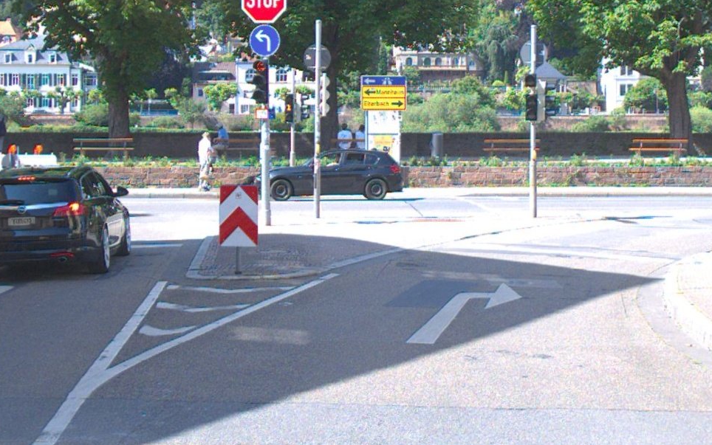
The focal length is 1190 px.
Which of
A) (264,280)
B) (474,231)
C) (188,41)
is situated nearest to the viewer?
(264,280)

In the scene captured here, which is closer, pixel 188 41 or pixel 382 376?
pixel 382 376

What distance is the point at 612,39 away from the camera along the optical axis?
1772 inches

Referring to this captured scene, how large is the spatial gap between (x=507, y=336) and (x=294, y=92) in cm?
2676

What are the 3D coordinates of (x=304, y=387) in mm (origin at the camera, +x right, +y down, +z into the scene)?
(-356, 1088, 8381)

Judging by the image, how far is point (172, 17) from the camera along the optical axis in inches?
1601

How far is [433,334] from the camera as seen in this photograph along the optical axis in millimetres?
10958

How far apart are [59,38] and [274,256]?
90.3 ft

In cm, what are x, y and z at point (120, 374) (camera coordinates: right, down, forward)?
(-171, 105, 877)

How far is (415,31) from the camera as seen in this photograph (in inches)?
1720

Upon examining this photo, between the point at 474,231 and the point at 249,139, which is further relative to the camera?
the point at 249,139

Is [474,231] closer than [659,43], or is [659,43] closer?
[474,231]

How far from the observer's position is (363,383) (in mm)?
8463

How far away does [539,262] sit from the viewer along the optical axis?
58.2 ft

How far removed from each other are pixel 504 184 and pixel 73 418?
3310cm

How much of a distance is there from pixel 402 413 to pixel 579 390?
140 cm

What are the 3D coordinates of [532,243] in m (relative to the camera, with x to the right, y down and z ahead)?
(3.08, 0.35, 20.73)

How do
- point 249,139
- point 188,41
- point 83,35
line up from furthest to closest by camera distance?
point 249,139 → point 83,35 → point 188,41

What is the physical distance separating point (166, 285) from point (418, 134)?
34839 mm

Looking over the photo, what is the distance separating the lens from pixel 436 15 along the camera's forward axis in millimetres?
41779

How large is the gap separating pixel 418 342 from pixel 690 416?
348 centimetres

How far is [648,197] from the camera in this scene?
1303 inches

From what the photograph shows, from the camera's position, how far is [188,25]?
41.8m
